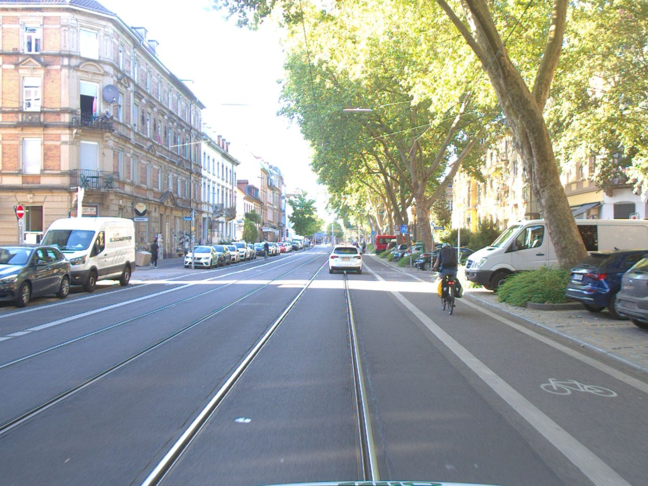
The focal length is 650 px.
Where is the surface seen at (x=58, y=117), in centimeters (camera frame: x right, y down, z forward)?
(-1624, -734, 4080)

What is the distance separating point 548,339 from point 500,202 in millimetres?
59687

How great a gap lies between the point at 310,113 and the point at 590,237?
25277 mm

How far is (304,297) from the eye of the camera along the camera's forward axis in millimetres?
19191

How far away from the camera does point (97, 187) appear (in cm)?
4215

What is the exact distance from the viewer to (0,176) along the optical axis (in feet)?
134

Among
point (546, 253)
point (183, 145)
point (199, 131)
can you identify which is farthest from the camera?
point (199, 131)

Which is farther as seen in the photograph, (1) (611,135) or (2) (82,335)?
(1) (611,135)

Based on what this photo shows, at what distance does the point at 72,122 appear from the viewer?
40892mm

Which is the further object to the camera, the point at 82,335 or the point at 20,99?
the point at 20,99

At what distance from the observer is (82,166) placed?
41552 mm

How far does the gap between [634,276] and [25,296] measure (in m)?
15.0

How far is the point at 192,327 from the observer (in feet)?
40.0

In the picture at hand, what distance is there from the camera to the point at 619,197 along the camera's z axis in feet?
135

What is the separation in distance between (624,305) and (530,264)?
8.24 meters

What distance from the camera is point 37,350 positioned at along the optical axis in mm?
9765

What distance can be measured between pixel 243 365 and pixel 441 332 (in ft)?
15.3

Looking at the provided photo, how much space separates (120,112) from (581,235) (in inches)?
1417

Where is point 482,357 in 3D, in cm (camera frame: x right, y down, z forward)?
(229, 158, 936)

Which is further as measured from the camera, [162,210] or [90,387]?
[162,210]

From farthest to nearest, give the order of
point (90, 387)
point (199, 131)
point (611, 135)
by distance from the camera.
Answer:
point (199, 131) → point (611, 135) → point (90, 387)

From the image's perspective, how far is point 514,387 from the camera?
739cm

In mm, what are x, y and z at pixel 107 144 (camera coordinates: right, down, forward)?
(-13772, -5992, 42308)
